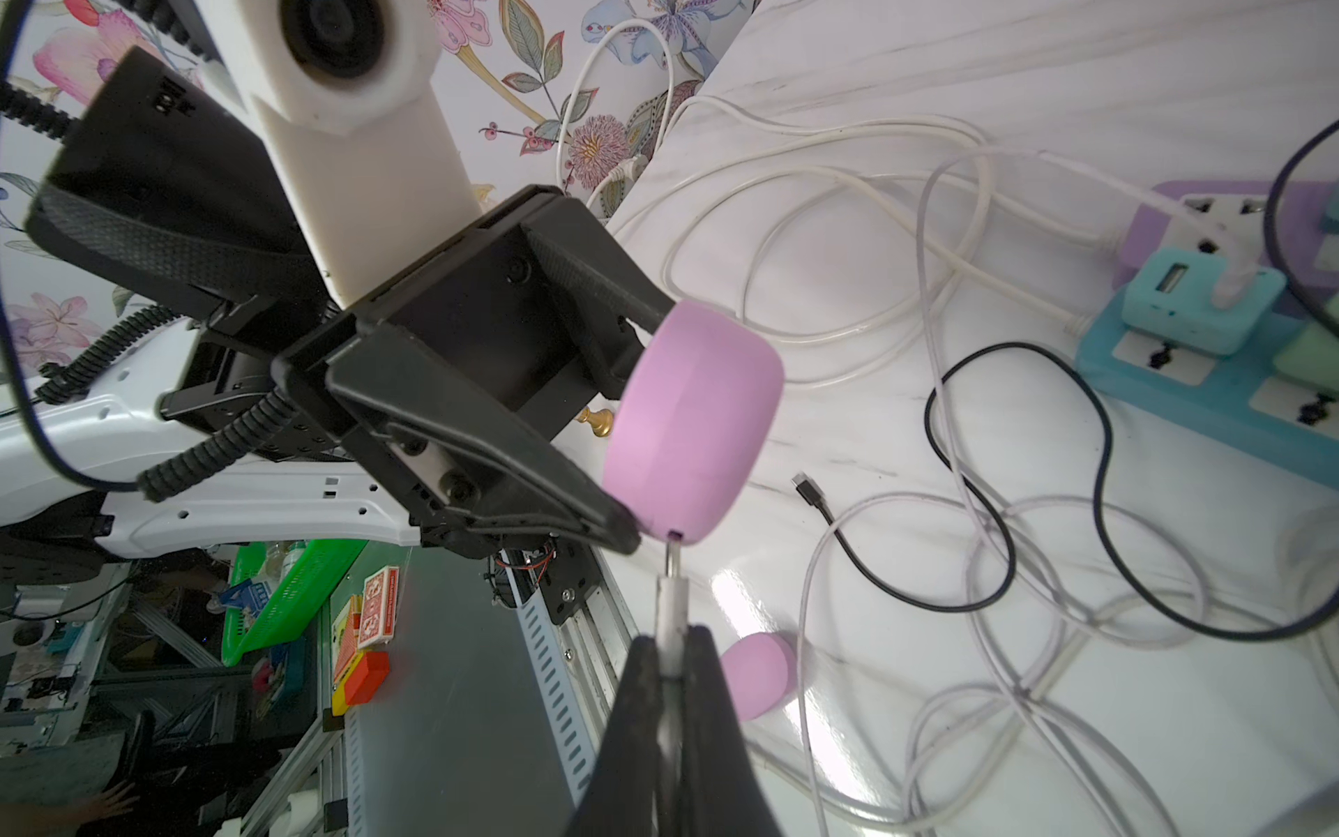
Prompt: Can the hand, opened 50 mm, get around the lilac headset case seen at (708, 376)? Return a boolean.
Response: True

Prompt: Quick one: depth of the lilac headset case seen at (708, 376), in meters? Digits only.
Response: 0.083

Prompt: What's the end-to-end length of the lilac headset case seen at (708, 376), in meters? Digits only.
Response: 0.041

